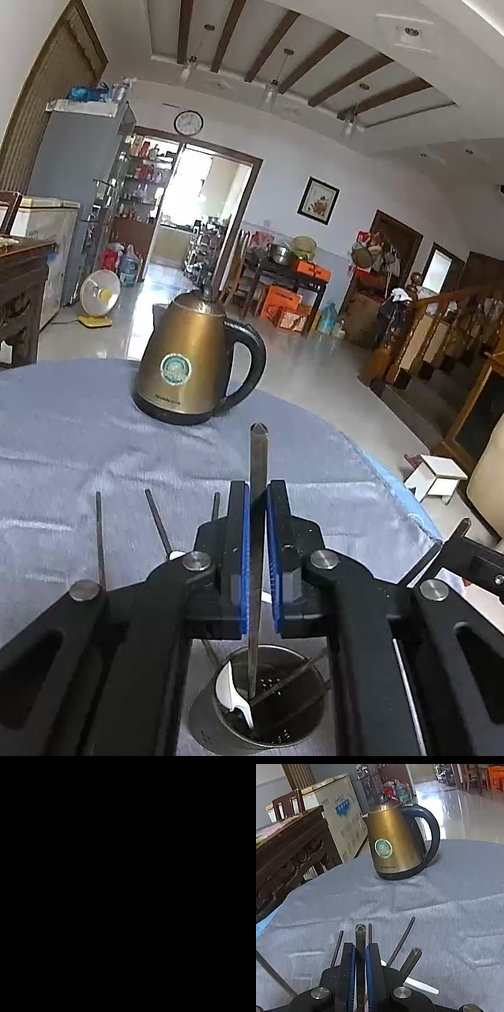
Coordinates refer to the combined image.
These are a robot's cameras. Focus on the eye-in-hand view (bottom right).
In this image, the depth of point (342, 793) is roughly 2244 mm.
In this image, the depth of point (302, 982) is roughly 394 mm.
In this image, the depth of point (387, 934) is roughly 457 mm.
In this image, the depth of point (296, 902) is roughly 665 mm.
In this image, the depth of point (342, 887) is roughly 674 mm.
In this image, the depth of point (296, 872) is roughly 838 mm.
